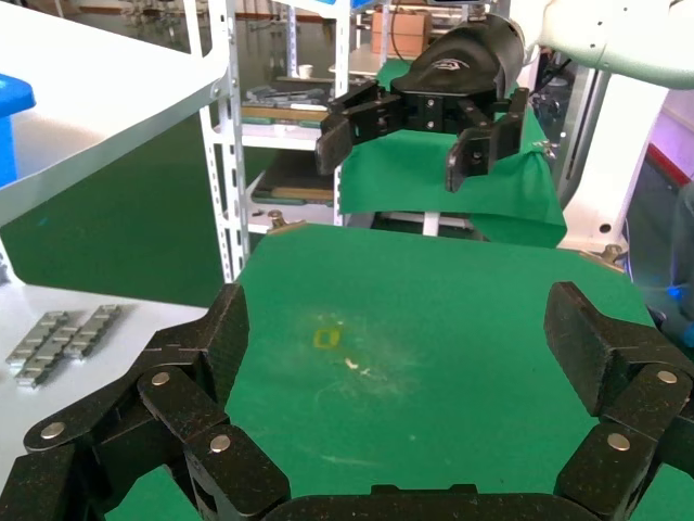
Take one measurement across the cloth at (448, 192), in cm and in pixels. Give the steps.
Real span ≈ 59.9 cm
Edge pixels: (343, 209), (551, 177)
Span in pixels = √((551 - 343)² + (209 - 177)²) = 210 px
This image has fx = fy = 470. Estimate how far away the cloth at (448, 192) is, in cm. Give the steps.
Depth = focal length · real span / span in pixels = 470 · 59.9 / 210 = 134.1 cm
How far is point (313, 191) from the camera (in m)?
1.898
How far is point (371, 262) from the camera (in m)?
0.731
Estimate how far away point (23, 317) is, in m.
0.759
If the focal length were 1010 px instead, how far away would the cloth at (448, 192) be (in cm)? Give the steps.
Depth = focal length · real span / span in pixels = 1010 · 59.9 / 210 = 288.1 cm
